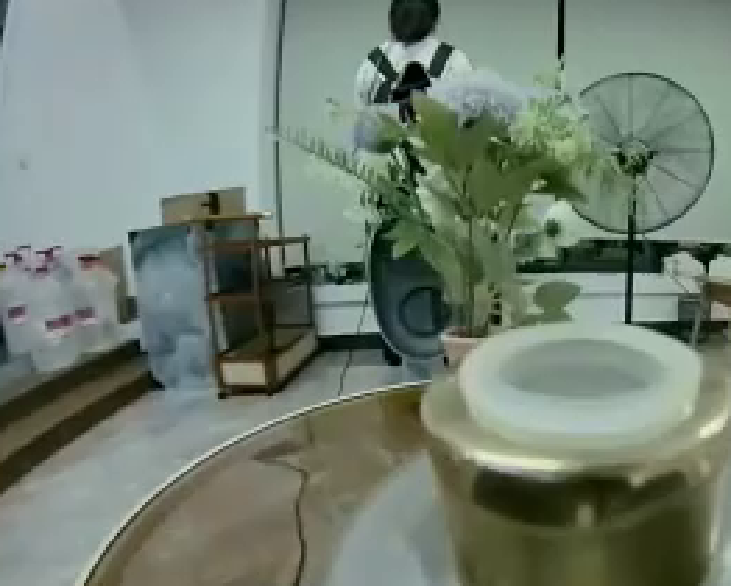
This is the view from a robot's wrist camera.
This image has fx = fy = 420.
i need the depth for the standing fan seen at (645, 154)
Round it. About 5 ft from the camera.
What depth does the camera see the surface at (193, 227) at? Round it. It's 7 ft away.
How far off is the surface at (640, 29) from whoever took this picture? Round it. I'd say 7 ft.
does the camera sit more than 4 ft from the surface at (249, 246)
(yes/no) yes
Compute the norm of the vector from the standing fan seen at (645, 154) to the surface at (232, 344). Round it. Roughly 7 ft in a straight line.
